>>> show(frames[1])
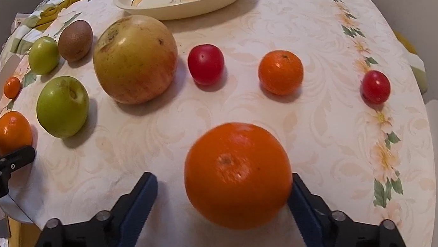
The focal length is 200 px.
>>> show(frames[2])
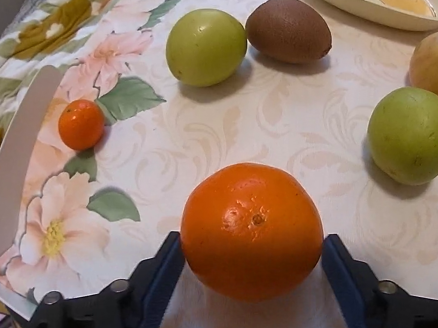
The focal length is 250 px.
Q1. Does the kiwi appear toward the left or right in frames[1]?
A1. left

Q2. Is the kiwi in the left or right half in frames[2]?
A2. right

